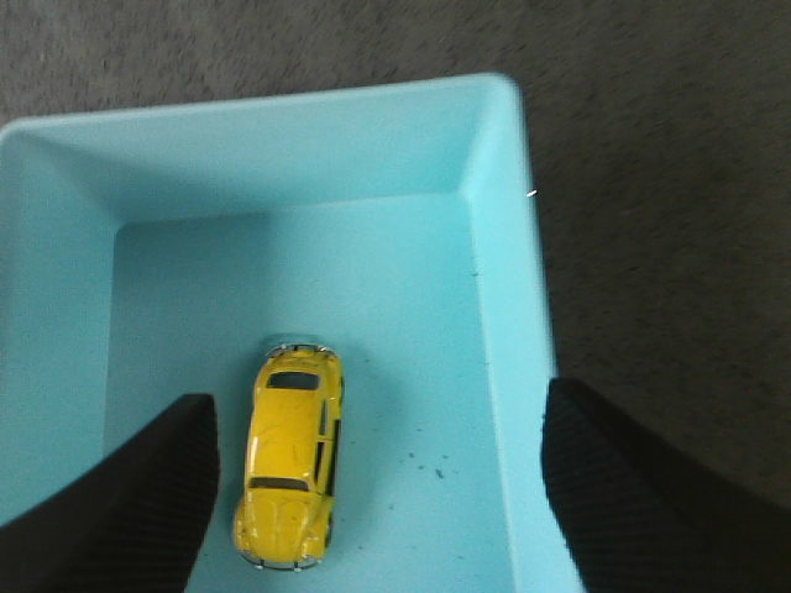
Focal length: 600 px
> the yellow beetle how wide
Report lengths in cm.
4.3
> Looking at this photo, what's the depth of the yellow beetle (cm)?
29.0
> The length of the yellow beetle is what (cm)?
11.1
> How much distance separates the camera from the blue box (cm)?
37.9
